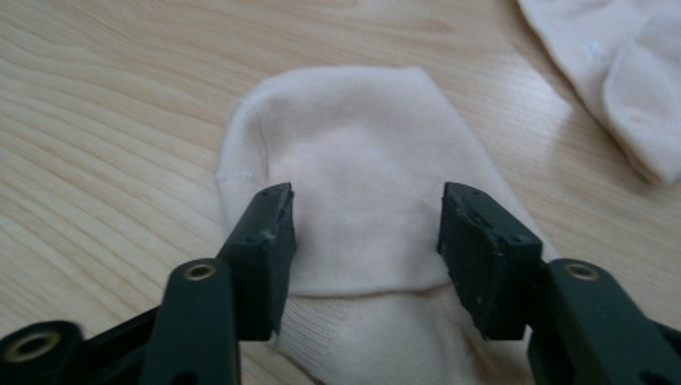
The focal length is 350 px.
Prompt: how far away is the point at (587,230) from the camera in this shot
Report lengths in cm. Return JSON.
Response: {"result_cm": 11.4}

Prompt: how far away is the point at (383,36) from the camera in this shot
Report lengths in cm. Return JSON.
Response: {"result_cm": 16.6}

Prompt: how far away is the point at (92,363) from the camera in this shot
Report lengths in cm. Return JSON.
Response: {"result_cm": 5.5}

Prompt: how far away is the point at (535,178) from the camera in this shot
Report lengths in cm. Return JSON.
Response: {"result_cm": 12.4}

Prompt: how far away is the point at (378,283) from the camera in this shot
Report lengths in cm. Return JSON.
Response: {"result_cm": 10.5}

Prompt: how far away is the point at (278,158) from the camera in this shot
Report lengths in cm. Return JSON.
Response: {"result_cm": 13.0}

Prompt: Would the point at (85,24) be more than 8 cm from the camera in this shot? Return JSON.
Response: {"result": true}

